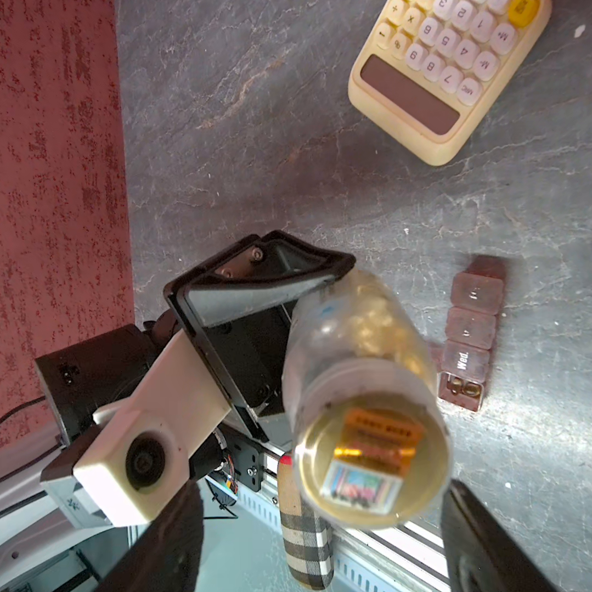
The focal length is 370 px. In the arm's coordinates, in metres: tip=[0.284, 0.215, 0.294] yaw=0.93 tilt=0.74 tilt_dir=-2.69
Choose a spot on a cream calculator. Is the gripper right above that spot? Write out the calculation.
Cream calculator: pixel (456, 34)
Where the gripper would land: (522, 319)
Offset right in the image ≈ -0.056 m
Offset up in the image ≈ 0.212 m
Image right, in the arm's axes = (cos(yaw), sin(yaw)) = (cos(0.93), sin(0.93)) = (0.598, 0.802)
Image up, in the arm's axes = (-sin(yaw), cos(yaw)) = (-0.802, 0.598)
Move = offset right * image right + offset up * image up = -0.056 * (0.598, 0.802) + 0.212 * (-0.802, 0.598) = (-0.204, 0.082) m
New position = tip + move = (0.284, 0.215) + (-0.204, 0.082) = (0.080, 0.297) m
Length of the move = sqrt((-0.204)^2 + 0.082^2) = 0.220 m
Lined up (within 0.02 m)? 0.220 >= 0.02, so no
